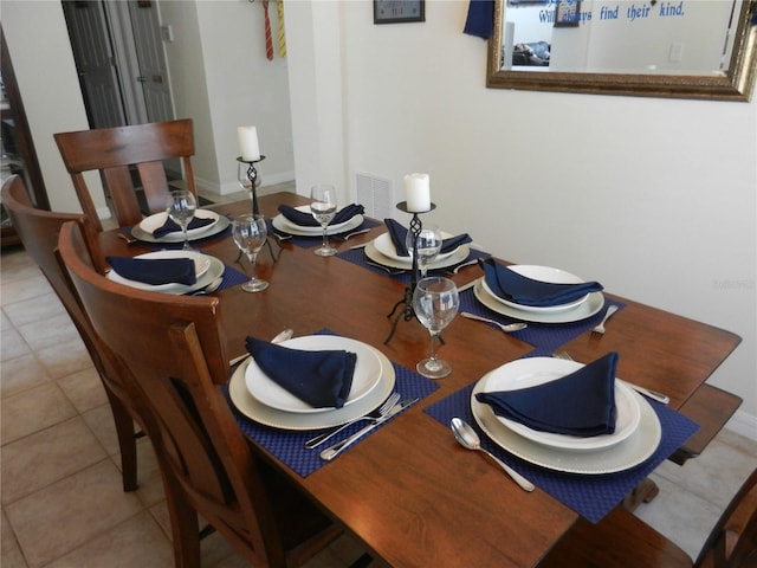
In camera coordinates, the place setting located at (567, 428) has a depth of 1149 mm.
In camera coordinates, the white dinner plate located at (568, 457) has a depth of 1126 mm.
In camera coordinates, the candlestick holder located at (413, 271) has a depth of 1522 mm.
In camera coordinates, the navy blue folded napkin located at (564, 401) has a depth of 1192 mm.
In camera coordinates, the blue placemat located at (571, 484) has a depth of 1093 mm.
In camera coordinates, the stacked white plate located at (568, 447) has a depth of 1120 mm.
